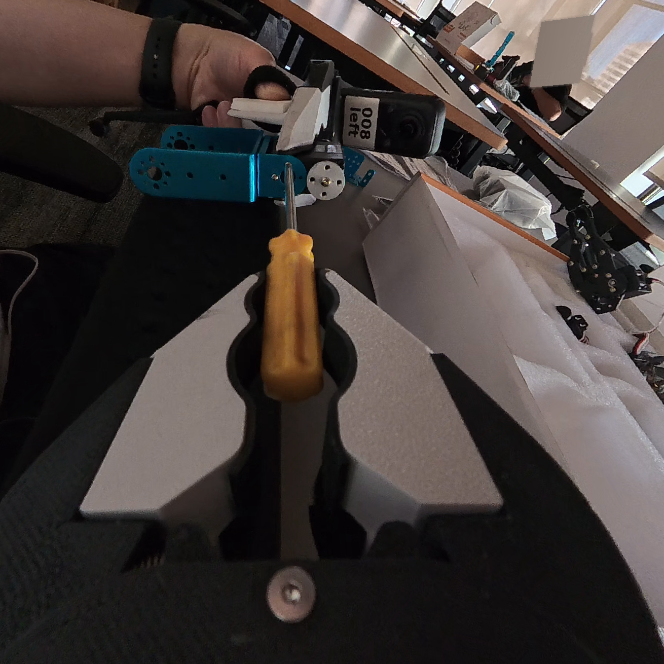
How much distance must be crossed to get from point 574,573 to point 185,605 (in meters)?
0.052

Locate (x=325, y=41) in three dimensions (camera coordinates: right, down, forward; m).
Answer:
(-0.022, -0.671, 0.906)

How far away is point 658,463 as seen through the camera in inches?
10.74

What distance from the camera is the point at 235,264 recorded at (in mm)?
248

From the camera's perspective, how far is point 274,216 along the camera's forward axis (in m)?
0.309

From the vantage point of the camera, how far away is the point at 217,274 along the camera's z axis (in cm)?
23.4

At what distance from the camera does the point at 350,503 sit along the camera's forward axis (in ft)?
0.249

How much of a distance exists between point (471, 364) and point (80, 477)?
0.215 m

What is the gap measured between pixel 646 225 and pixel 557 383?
1.581m

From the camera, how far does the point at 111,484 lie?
6.6cm

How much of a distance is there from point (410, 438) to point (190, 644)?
1.81 inches

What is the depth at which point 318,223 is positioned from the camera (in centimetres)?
38.7

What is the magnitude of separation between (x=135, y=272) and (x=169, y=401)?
150 millimetres

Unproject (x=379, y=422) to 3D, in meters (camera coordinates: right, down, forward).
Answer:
(0.008, 0.017, 0.080)

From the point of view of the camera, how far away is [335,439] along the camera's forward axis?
0.076 meters

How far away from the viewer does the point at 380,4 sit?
2.154 metres

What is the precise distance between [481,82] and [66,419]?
3049mm

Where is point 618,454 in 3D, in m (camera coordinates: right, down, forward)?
(0.183, 0.078, 0.287)
